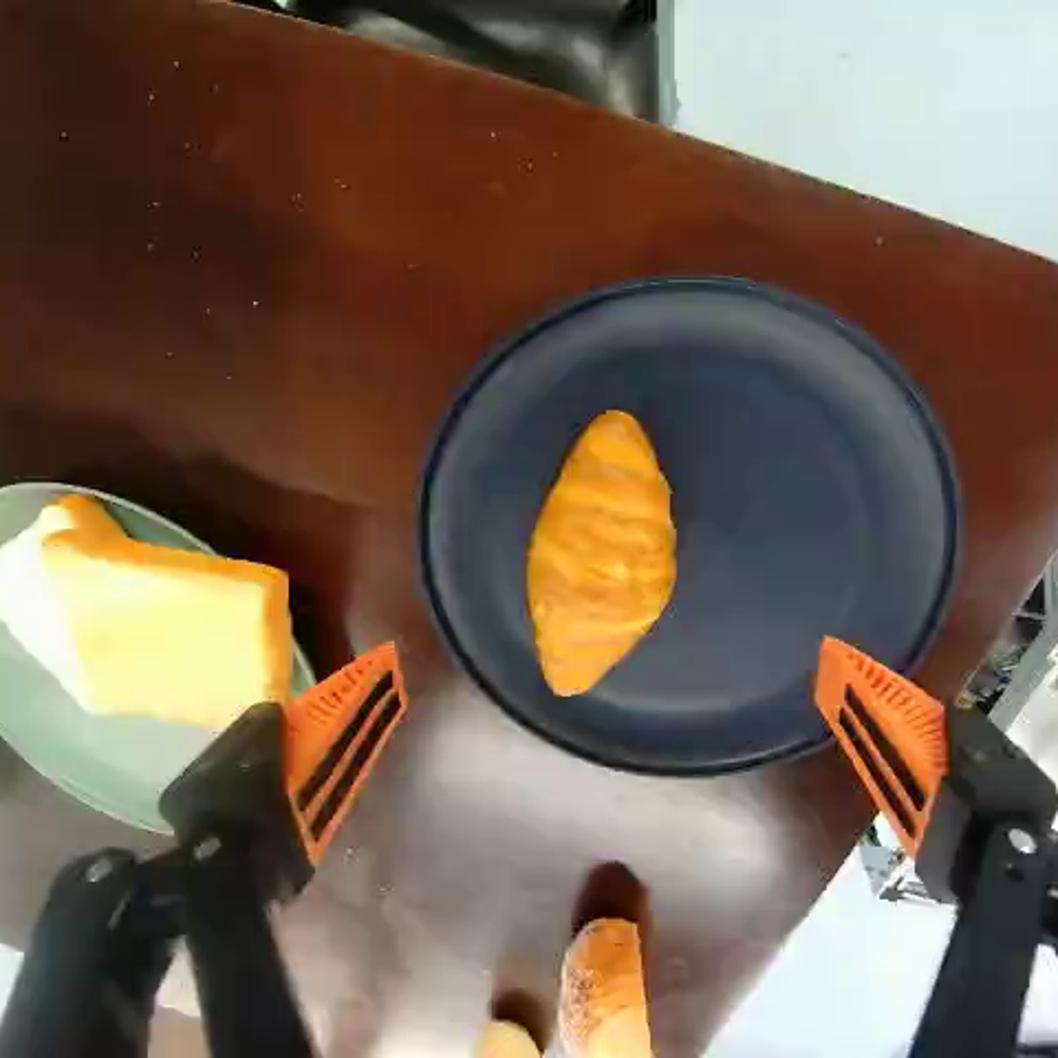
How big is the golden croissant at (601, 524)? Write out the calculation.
True span ≈ 12.2 cm
Endpoints: (601, 415), (601, 675)
Span in the image = 675 − 415 = 260 px
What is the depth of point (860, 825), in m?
0.318
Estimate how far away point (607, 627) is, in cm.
23.6
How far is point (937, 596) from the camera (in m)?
0.247
